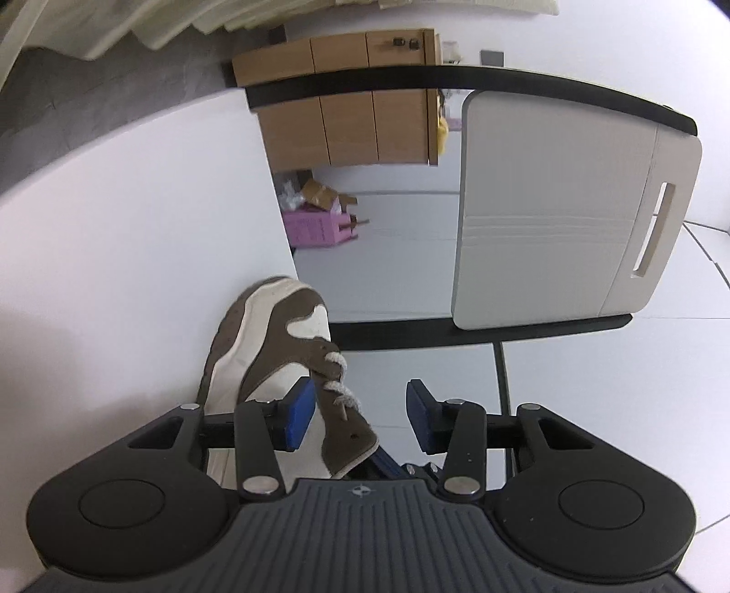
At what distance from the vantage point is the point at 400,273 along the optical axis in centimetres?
108.6

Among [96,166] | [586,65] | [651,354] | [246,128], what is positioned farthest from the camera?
[586,65]

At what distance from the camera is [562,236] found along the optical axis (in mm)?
332

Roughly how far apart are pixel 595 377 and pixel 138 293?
964 millimetres

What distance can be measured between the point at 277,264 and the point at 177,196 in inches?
6.19

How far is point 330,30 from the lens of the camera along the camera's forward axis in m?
0.96

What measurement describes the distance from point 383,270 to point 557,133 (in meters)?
0.86

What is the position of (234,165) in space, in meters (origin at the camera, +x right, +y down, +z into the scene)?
(-0.095, -0.105, 0.231)

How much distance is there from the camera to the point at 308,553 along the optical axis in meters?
0.04

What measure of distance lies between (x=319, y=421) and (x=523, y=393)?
0.72 meters

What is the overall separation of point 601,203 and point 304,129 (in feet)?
2.69

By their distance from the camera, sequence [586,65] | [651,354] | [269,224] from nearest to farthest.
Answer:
[269,224] → [651,354] → [586,65]

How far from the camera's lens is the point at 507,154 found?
10.84 inches

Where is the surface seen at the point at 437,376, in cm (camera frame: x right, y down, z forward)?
(18.8, 17.6, 80.7)

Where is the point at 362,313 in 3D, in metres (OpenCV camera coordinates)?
(0.005, 0.027, 0.981)

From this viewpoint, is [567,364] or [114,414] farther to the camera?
[567,364]

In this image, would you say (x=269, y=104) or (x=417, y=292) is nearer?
(x=269, y=104)

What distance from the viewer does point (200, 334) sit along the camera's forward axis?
0.20m

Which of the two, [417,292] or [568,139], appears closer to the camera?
[568,139]

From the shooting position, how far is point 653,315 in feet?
2.73

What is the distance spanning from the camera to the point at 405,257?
1.14m

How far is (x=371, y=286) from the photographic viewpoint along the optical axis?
105.8 centimetres

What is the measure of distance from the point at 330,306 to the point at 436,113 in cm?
63.5
